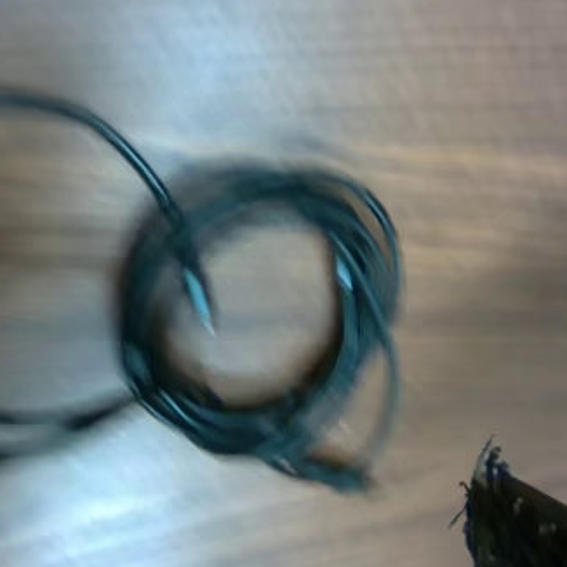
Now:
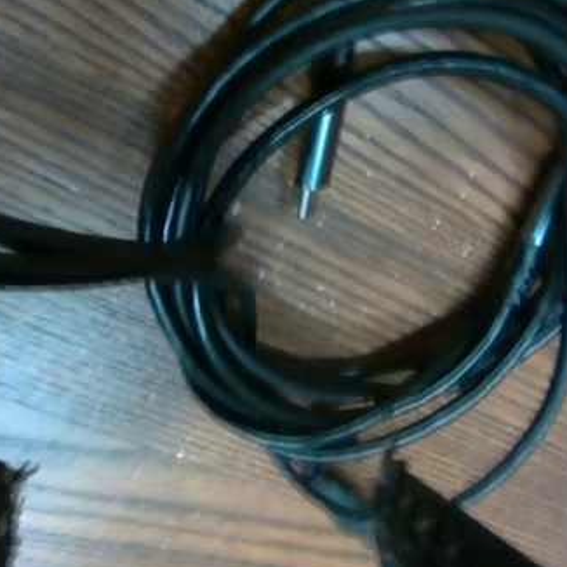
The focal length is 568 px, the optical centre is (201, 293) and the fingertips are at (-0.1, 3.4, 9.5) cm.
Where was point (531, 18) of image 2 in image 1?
[279, 197]
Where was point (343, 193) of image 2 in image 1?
[230, 306]
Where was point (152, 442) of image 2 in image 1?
[191, 486]
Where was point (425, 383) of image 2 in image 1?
[319, 385]
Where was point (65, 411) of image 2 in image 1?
[133, 490]
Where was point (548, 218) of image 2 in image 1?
[346, 273]
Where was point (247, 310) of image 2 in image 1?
[206, 387]
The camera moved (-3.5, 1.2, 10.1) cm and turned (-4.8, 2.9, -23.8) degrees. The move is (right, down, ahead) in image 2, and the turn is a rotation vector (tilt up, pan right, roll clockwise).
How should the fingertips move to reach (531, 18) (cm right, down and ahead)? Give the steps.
Same point in image 1: (279, 197)
Lens distortion: small
With the camera's turn undone = (279, 197) rotated by (4.8, -2.9, 23.8) degrees = (294, 184)
Parallax in x = 294 - 531 = -237 px
Pixels from centre = 294 - 201 = 93 px
Depth = (focal length × move right - pixels from centre × move ahead) / parallax = (568 × (-3.5) - 93 × 10.1) / (-237) = (-1988 - 939.3) / (-237) = -2927.3 / (-237) = 12.4 cm
Right of the camera = (x - centre x) × depth / focal length = (531 - 201) × 12.4 / 568 = 7.2 cm
Down from the camera = (y - centre y) × depth / focal length = (18 - 293) × 12.4 / 568 = -6.0 cm
From the fingertips = (right, down, depth) - fingertips = (7.2, -6.0, 12.4) - (-0.1, 3.4, 9.5) = (7.3, -9.4, 2.9) cm
Would closing now pinch that exact spot? no
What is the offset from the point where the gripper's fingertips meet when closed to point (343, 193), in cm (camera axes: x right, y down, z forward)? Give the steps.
Same point in image 1: (230, 306)
Lens distortion: small
With the camera's turn undone = (230, 306) rotated by (4.8, -2.9, 23.8) degrees = (204, 264)
Parallax in x = 204 - 343 = -139 px
Pixels from centre = 204 - 201 = 3 px
Depth = (focal length × move right - pixels from centre × move ahead) / parallax = (568 × (-3.5) - 3 × 10.1) / (-139) = (-1988 - 30.3) / (-139) = -2018.3 / (-139) = 14.5 cm
Right of the camera = (x - centre x) × depth / focal length = (343 - 201) × 14.5 / 568 = 3.6 cm
Down from the camera = (y - centre y) × depth / focal length = (193 - 293) × 14.5 / 568 = -2.6 cm
From the fingertips = (right, down, depth) - fingertips = (3.6, -2.6, 14.5) - (-0.1, 3.4, 9.5) = (3.7, -6.0, 5.0) cm
Would closing now pinch that exact spot? no
